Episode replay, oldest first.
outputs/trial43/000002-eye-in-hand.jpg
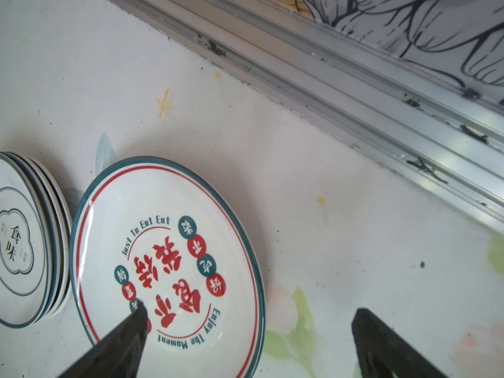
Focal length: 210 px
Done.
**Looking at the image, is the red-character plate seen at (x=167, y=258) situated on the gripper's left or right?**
That's left.

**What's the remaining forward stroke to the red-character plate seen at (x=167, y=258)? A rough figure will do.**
8 cm.

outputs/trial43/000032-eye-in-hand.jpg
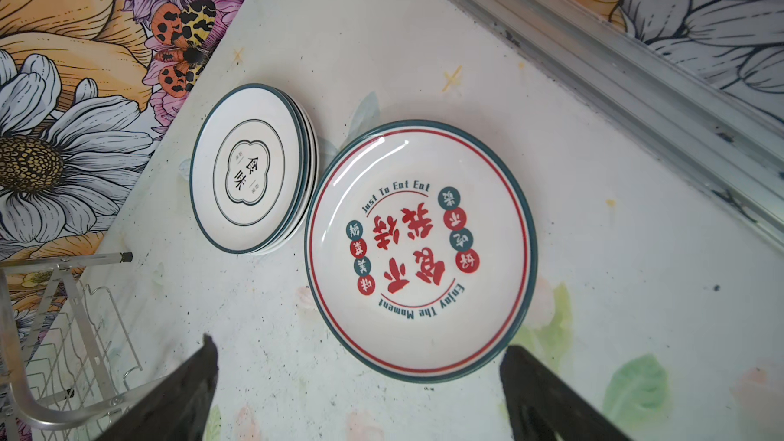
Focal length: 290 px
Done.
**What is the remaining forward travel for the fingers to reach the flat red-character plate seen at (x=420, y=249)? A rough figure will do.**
14 cm.

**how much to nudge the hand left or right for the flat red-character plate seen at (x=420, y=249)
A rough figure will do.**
Estimate: 5 cm to the right.

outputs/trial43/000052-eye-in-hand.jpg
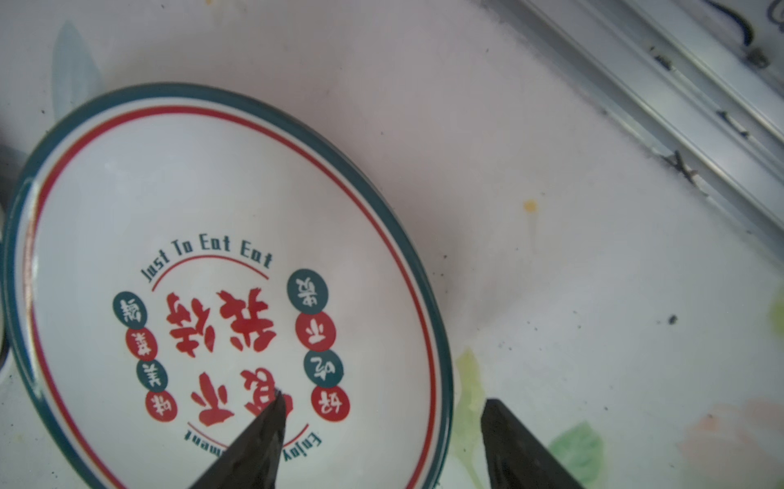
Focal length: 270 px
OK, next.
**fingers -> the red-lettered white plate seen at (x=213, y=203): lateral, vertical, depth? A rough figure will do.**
7 cm to the left, 6 cm up and 5 cm forward, relative to the hand.

